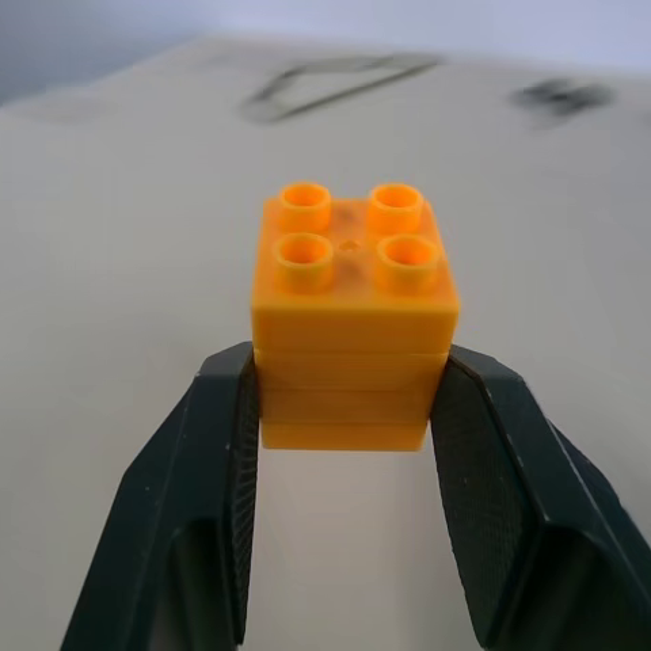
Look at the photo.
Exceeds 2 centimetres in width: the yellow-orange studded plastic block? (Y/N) Y
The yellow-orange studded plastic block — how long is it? 4.7 centimetres
